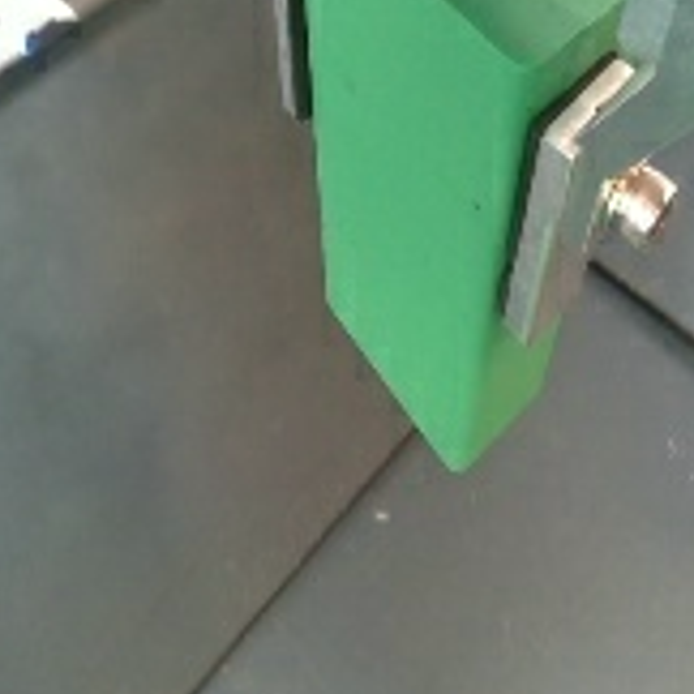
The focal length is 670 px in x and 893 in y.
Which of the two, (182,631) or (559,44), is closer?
(559,44)

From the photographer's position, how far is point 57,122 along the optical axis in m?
0.29

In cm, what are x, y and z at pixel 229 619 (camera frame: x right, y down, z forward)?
(-5.6, 9.8, 32.8)

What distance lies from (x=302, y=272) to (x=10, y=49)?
9.99 inches

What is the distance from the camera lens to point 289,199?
1.108 feet

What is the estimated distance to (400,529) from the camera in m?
0.36

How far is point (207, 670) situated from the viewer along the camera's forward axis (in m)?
0.32

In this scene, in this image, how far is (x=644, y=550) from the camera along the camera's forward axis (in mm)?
338

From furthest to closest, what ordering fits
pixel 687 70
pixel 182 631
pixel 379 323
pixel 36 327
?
pixel 182 631, pixel 36 327, pixel 379 323, pixel 687 70

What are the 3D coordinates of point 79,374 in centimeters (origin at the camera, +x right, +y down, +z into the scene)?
(-11.5, 0.9, 29.4)

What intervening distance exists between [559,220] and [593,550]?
0.834 feet

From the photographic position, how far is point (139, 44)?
11.99 inches

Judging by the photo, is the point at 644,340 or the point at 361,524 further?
the point at 644,340

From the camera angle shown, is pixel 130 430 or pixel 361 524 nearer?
pixel 130 430

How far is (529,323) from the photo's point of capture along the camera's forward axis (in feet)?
0.47

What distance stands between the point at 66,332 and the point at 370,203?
0.18 m

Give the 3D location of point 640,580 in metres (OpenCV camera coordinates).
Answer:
(0.147, 0.088, 0.331)

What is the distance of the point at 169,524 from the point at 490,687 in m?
0.16

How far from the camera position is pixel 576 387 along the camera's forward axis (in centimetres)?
38.5

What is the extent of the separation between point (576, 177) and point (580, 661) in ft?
0.83

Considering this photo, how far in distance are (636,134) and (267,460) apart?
0.824 ft

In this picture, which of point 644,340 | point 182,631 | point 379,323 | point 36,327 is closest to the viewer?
point 379,323

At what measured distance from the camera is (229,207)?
0.32 m
